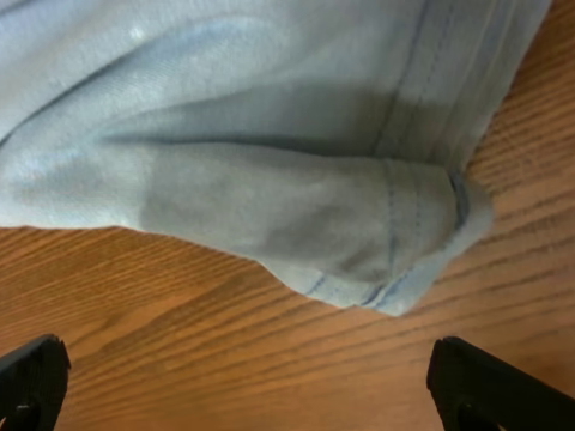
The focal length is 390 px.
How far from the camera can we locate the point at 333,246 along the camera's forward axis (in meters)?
0.114

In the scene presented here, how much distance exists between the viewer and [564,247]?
137 millimetres

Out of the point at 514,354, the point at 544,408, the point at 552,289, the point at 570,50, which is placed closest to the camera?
the point at 544,408

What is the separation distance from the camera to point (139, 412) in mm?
254

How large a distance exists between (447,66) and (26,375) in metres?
0.125

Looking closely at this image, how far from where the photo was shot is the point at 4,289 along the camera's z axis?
0.205 metres

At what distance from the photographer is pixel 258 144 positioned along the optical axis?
12.5 centimetres

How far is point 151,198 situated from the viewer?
0.382 feet

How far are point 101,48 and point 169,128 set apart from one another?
30 millimetres

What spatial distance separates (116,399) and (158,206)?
0.199 m

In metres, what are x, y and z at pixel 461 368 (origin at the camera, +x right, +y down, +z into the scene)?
(0.037, 0.032, 0.086)

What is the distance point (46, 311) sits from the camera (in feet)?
0.686

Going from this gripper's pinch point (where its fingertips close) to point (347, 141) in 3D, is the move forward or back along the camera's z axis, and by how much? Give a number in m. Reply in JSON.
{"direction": "forward", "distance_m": 0.029}

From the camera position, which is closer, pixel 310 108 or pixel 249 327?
pixel 310 108

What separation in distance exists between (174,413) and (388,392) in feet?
0.458

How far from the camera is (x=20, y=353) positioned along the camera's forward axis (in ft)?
0.241

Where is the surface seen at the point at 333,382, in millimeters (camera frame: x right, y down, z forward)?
(23, 84, 199)

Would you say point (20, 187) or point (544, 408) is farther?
point (20, 187)

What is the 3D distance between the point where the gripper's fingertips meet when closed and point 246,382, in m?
0.132

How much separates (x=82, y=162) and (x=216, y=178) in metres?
0.048

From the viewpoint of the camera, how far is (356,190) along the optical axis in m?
0.106

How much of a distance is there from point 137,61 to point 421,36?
0.077m

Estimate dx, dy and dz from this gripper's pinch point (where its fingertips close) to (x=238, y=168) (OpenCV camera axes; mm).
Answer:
(-4, -48, 17)

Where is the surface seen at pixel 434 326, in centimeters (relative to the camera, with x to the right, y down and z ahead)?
(6.0, 4.6, 16.6)

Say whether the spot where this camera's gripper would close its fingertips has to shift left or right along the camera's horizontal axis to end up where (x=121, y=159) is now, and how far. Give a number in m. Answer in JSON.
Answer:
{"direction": "left", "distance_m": 0.042}

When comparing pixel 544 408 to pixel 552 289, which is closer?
pixel 544 408

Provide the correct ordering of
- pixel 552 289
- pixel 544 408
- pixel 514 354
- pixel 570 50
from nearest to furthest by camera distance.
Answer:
1. pixel 544 408
2. pixel 570 50
3. pixel 552 289
4. pixel 514 354
